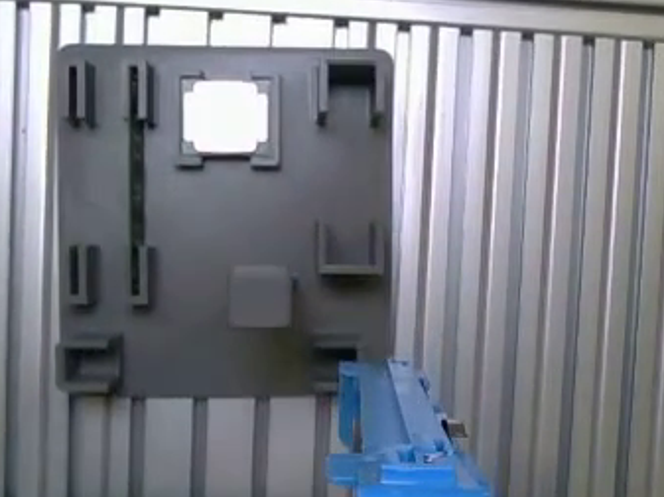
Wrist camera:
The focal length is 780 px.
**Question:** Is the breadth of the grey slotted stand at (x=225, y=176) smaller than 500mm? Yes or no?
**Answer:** Yes

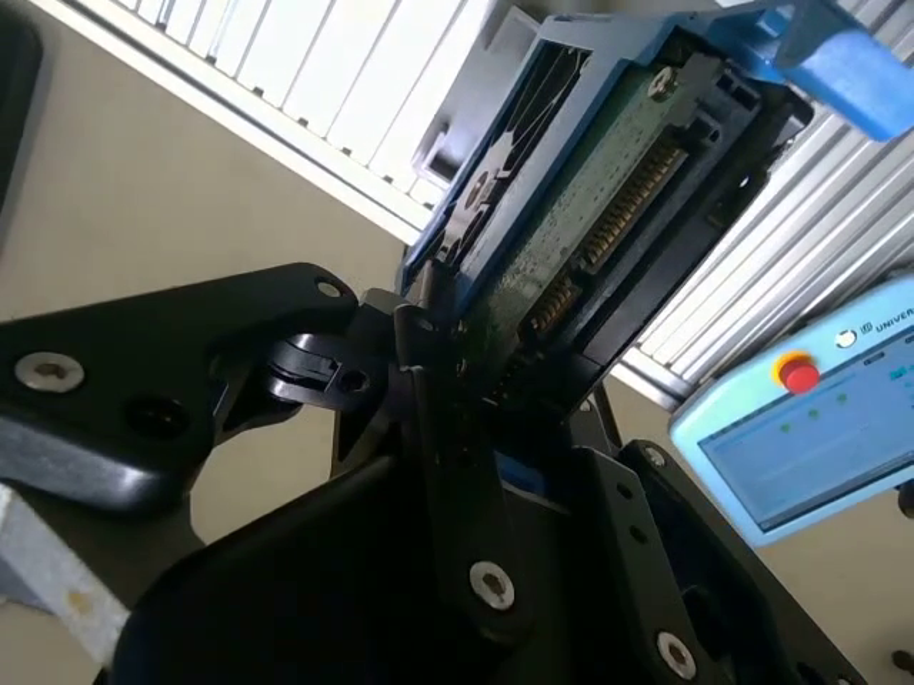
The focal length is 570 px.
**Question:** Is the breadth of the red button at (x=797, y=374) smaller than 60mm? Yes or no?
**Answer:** Yes

